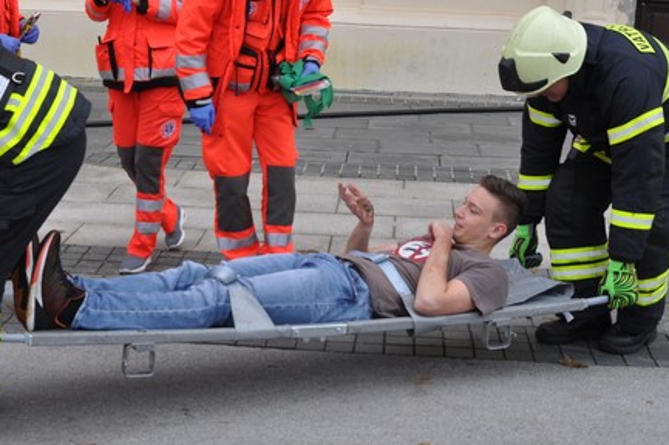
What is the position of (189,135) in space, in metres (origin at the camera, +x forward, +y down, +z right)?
(10.05, -0.66, -1.10)

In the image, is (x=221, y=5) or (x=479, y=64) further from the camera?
(x=479, y=64)

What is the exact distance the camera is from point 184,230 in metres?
7.38

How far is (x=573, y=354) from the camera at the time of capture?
5.53 meters

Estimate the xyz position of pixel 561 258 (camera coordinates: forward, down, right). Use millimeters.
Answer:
(5579, 151, 947)

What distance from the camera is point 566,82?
510 centimetres

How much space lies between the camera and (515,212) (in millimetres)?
5295

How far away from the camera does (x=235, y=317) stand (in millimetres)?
4699

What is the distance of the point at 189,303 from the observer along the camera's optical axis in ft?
15.5

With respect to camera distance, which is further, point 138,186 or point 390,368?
point 138,186

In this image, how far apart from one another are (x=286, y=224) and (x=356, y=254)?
0.97m

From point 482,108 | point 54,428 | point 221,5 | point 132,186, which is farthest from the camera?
point 482,108

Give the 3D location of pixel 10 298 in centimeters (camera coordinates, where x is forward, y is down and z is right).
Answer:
(582, 34, -143)

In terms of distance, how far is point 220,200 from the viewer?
19.9ft

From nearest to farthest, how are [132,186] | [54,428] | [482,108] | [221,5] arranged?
[54,428] < [221,5] < [132,186] < [482,108]

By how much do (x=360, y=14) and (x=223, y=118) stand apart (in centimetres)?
615

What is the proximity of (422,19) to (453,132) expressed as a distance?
1.72 m

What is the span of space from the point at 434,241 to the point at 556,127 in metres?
0.86

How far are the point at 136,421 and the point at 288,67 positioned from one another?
1944mm

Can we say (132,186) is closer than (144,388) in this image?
No

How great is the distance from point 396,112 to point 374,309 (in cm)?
582

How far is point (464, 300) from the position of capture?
194 inches

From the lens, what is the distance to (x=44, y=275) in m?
4.47
